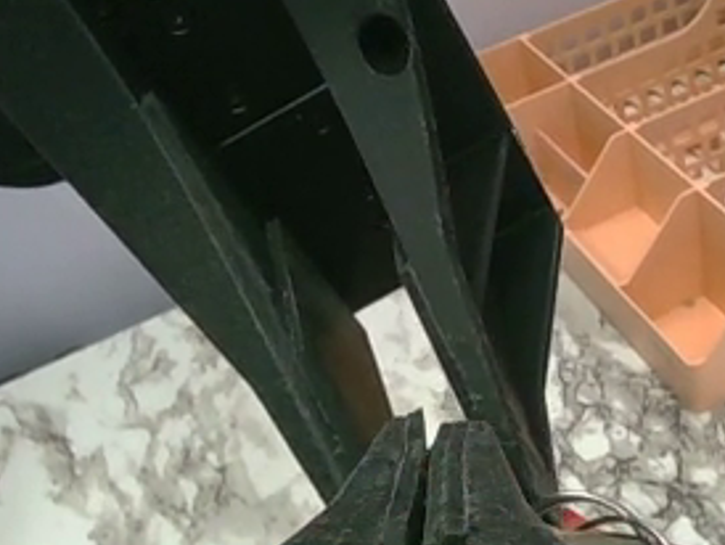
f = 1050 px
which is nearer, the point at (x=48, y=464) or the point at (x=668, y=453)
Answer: point at (x=668, y=453)
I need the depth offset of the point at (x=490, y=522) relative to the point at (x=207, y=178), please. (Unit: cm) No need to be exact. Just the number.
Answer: -8
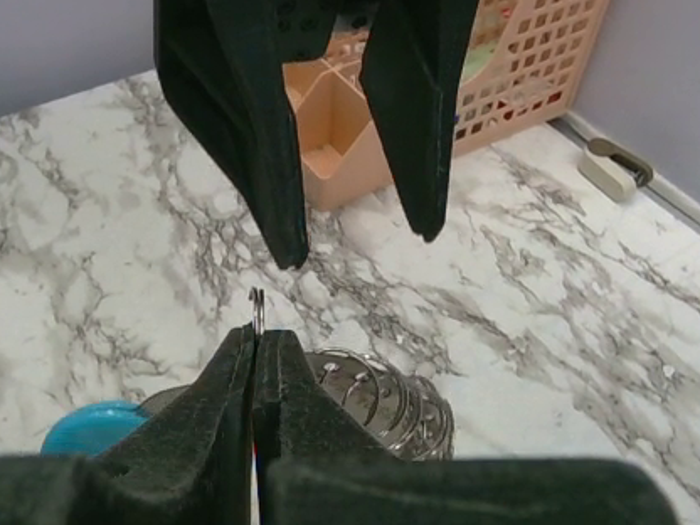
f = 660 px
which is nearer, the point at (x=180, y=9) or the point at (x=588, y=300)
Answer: point at (x=180, y=9)
